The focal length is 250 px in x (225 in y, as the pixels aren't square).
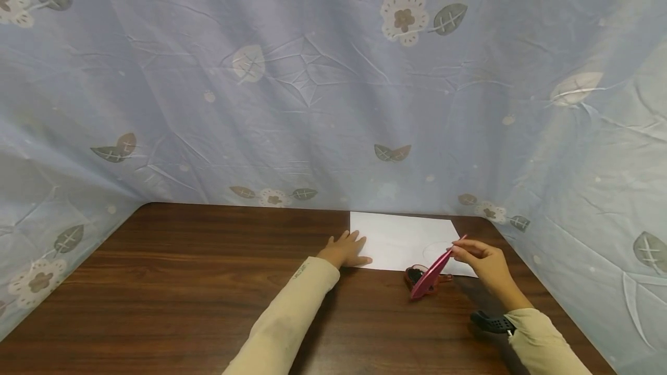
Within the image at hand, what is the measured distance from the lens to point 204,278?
50.9 centimetres

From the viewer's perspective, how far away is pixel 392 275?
0.556 m

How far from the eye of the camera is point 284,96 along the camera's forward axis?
49.7 centimetres

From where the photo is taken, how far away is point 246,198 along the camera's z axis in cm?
69.8

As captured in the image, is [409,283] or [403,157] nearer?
[409,283]

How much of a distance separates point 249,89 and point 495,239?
2.433 feet

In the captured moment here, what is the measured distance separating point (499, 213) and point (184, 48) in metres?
0.844

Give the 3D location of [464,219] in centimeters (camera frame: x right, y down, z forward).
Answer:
(39.8, 10.9, 76.2)

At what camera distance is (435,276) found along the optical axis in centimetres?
50.8

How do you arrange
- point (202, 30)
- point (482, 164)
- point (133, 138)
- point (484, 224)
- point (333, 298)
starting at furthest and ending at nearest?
point (484, 224) → point (482, 164) → point (133, 138) → point (333, 298) → point (202, 30)

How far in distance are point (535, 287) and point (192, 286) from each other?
0.746 metres

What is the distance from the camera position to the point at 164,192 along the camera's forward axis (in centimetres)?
66.7

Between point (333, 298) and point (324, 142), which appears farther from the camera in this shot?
point (324, 142)

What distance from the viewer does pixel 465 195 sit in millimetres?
706

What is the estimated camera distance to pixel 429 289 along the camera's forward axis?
510mm

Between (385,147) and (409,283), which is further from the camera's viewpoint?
(385,147)

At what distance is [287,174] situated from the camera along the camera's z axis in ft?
2.092

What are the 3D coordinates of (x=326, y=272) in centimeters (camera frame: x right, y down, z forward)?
(-1.2, 15.4, 40.7)

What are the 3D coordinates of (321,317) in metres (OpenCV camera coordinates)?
(-0.022, 0.269, 0.465)

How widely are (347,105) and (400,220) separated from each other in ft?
1.353

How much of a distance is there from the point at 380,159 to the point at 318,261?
314mm

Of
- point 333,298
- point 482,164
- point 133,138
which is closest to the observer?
point 333,298

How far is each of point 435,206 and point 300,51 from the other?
22.37 inches
